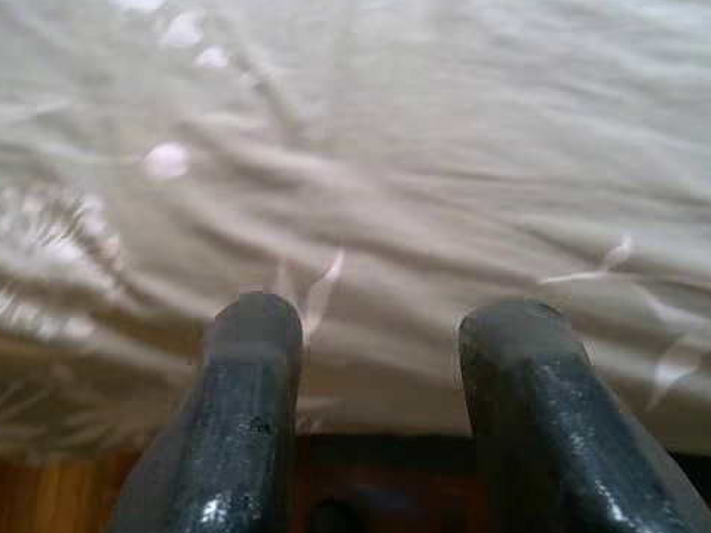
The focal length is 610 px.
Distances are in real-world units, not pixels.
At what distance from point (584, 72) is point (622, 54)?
0.025m

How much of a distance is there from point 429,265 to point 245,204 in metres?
0.095

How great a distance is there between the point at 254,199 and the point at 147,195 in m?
0.053

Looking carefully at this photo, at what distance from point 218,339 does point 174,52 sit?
277 millimetres

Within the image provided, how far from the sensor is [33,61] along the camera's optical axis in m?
0.310

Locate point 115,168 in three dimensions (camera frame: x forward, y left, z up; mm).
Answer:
(298, 120, 49)

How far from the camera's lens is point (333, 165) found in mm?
304

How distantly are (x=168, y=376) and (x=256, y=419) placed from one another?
25.7 cm

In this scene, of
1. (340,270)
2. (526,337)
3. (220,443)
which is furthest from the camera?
(340,270)

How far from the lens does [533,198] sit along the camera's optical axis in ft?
0.997

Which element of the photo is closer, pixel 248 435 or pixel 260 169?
pixel 248 435

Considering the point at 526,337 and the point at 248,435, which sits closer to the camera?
the point at 248,435

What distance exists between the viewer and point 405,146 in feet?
1.014

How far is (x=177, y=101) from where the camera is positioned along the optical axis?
1.014 feet

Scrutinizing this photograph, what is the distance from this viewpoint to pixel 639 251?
0.299 metres

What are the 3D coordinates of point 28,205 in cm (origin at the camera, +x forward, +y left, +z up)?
(29.2, 16.2, 3.0)

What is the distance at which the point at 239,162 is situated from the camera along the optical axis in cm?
30.2

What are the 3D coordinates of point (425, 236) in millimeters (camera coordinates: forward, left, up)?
(297, -34, 14)

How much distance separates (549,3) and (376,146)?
0.434ft

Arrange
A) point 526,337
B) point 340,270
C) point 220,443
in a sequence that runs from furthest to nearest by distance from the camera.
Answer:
point 340,270, point 526,337, point 220,443

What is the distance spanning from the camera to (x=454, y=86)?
0.320 m

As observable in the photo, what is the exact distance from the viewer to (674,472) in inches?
2.41
